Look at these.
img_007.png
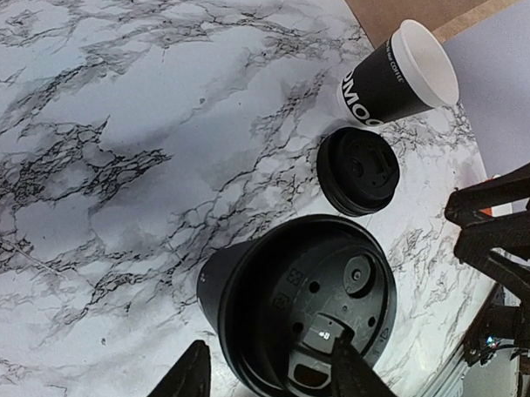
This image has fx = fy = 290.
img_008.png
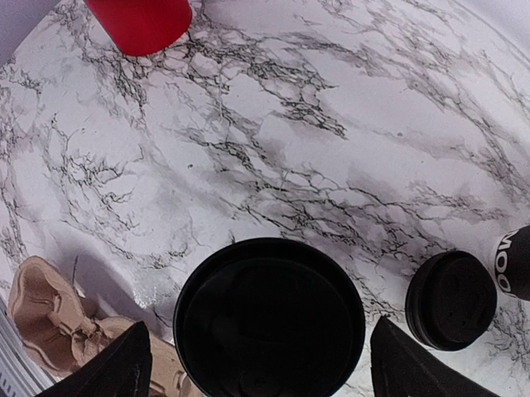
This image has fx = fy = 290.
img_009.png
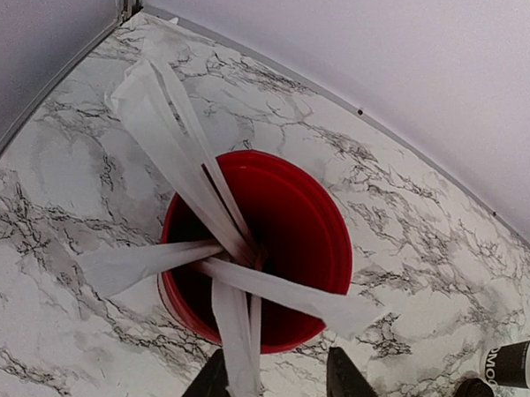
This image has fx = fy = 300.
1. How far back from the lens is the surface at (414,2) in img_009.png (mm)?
Approximately 294 mm.
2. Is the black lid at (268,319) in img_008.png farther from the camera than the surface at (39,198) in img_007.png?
No.
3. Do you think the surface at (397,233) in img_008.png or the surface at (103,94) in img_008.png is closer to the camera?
The surface at (397,233) in img_008.png.
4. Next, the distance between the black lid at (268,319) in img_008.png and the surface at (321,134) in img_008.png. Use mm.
Approximately 186 mm.
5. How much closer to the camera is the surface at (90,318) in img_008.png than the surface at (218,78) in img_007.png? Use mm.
53 mm.
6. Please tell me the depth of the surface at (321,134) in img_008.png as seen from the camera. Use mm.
Approximately 253 mm.
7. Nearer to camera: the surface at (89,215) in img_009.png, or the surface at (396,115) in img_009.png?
The surface at (89,215) in img_009.png.
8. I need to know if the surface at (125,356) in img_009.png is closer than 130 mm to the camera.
No.
